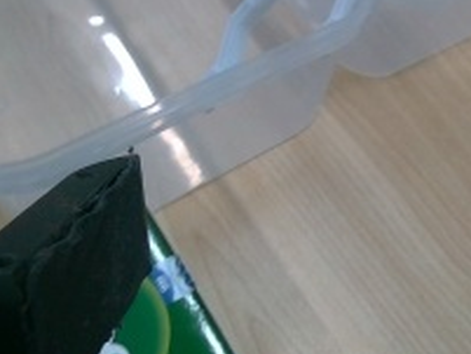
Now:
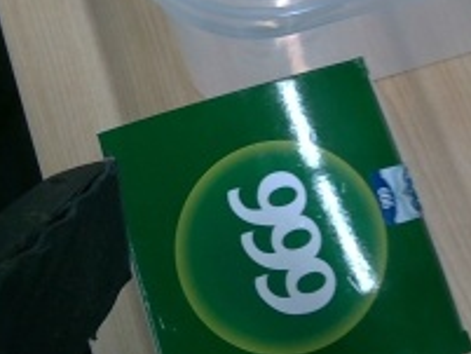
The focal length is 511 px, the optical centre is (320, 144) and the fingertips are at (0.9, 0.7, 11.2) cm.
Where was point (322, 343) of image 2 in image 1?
out of view
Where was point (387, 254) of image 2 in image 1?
[170, 326]
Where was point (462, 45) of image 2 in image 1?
[257, 147]
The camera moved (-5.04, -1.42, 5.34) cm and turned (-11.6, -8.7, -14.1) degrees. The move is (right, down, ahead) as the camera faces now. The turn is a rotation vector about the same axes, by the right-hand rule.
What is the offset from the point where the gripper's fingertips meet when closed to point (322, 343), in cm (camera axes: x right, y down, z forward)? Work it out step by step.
Same point in image 1: out of view, so can't triangulate
Depth by eye ≈ 12.6 cm
Right of the camera = (x - centre x) · depth / focal length = (322 - 320) · 12.6 / 511 = 0.0 cm
Down from the camera = (y - centre y) · depth / focal length = (343 - 144) · 12.6 / 511 = 4.9 cm
From the fingertips = (right, down, depth) - fingertips = (0.0, 4.9, 12.6) - (0.9, 0.7, 11.2) = (-0.9, 4.2, 1.4) cm
If I closed now, would that point be between the fingertips? no
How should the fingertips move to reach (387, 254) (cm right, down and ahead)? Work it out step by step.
Same point in image 1: (170, 326)
Lens distortion: small
Corrected for the turn = (170, 326) rotated by (11.6, 8.7, 14.1) degrees = (231, 183)
Disparity in x = 231 - 387 = -156 px
Pixels from centre = 231 - 320 = -89 px
Depth = (focal length · move right - pixels from centre · move ahead) / disparity = (511 · (-5.04) - (-89) · 5.34) / (-156) = (-2575.44 - (-475.26)) / (-156) = -2100.18 / (-156) = 13.5 cm
Right of the camera = (x - centre x) · depth / focal length = (387 - 320) · 13.5 / 511 = 1.8 cm
Down from the camera = (y - centre y) · depth / focal length = (254 - 144) · 13.5 / 511 = 2.9 cm
From the fingertips = (right, down, depth) - fingertips = (1.8, 2.9, 13.5) - (0.9, 0.7, 11.2) = (0.9, 2.2, 2.3) cm
If I closed now, would that point be between the fingertips? no
